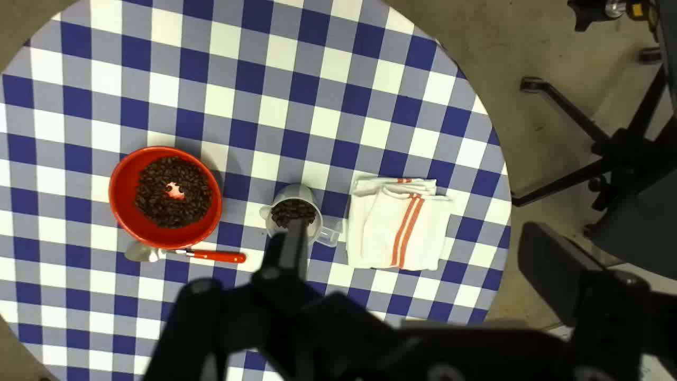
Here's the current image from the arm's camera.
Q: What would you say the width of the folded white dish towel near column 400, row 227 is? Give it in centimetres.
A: 17.1 centimetres
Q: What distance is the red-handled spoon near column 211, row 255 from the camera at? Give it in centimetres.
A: 65.9 centimetres
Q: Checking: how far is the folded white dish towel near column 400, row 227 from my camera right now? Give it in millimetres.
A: 653 millimetres
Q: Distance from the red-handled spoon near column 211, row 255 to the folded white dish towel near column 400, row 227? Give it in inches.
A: 12.7 inches
